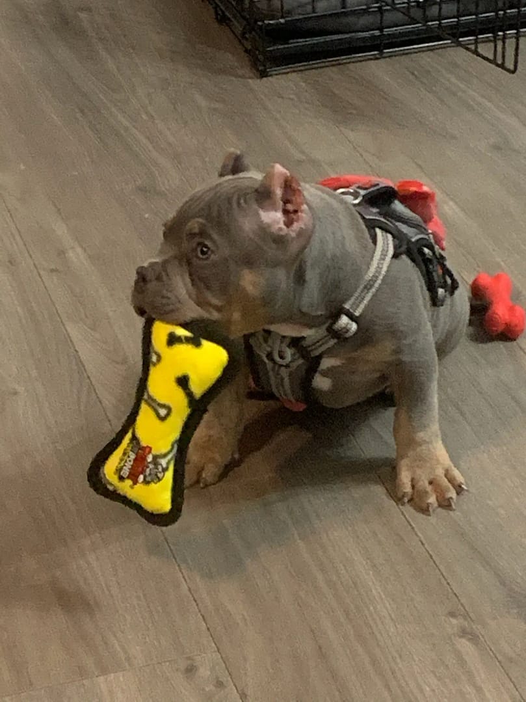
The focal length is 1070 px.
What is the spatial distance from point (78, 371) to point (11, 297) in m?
0.25

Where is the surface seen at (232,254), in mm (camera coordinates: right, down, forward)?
(-35, -109, 1213)

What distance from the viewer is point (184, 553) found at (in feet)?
4.73

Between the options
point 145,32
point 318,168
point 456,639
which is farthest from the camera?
point 145,32

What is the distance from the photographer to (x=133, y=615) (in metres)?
1.37

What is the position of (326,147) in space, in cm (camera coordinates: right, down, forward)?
(13, -43, 227)

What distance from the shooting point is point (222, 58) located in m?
2.62

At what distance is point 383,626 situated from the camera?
1.34 metres

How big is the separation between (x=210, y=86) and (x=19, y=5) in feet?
2.34

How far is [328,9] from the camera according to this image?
8.34 feet

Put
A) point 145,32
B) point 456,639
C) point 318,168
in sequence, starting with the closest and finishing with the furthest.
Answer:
1. point 456,639
2. point 318,168
3. point 145,32

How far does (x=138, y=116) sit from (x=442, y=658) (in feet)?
4.95

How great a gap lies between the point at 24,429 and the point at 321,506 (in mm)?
473

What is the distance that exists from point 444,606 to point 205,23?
1.86 m

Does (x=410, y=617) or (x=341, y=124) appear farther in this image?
(x=341, y=124)

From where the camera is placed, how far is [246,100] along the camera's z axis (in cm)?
245

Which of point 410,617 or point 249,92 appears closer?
point 410,617

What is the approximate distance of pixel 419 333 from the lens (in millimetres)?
1397

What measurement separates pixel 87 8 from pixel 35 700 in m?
2.07

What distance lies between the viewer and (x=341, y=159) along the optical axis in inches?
87.8

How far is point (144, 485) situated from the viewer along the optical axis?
134cm

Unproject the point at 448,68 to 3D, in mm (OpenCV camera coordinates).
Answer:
(439, -666, 2529)

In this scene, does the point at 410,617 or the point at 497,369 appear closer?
the point at 410,617
